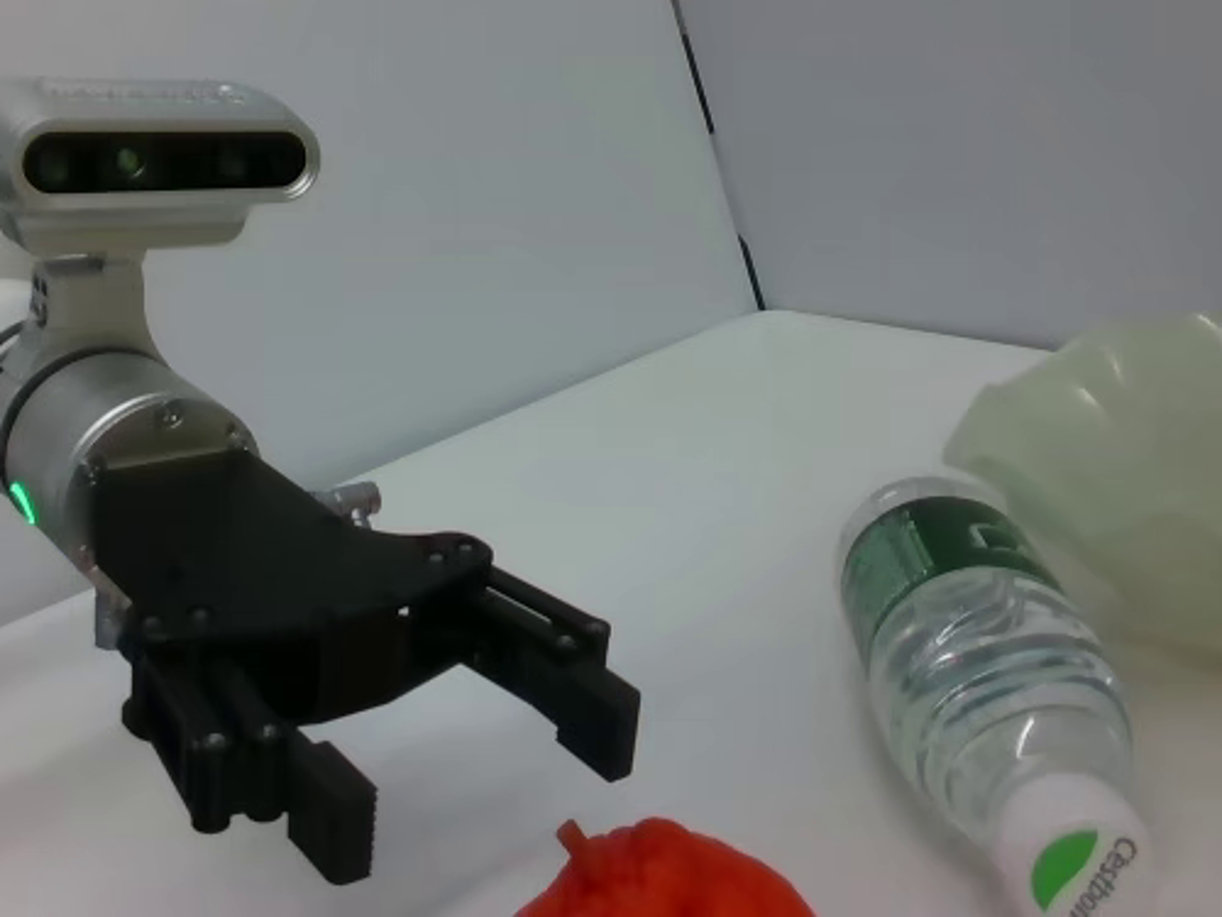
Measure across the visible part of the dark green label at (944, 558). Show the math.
Physical size ≈ 5.8 cm
Edge pixels: (842, 597), (1020, 531)
Size in the image = sqrt((1020 - 842)^2 + (597 - 531)^2) = 190 px
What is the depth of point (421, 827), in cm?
47.1
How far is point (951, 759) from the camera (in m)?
0.355
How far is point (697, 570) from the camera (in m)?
0.594
